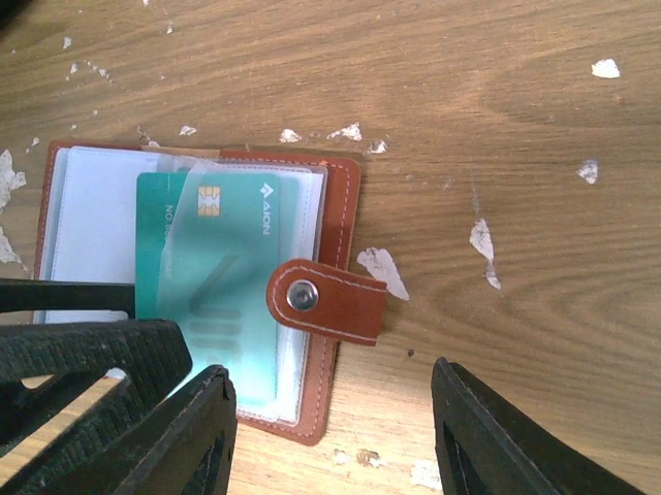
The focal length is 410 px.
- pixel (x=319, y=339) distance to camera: 0.144 metres
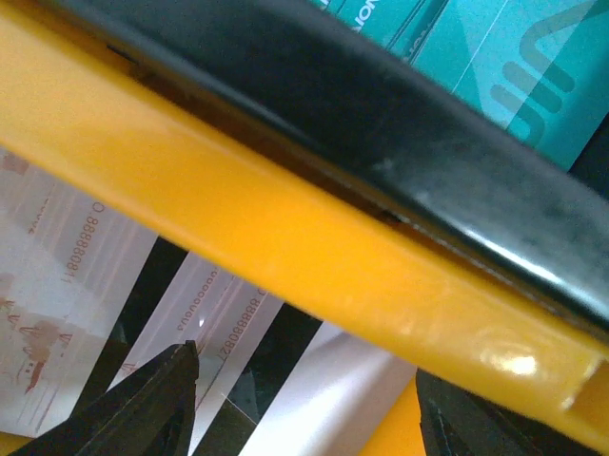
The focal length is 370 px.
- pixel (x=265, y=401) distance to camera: 0.107 metres
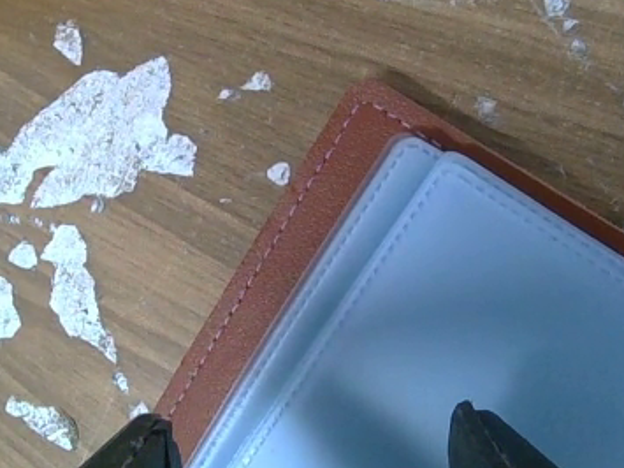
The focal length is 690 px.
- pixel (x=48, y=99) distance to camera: 0.149 metres
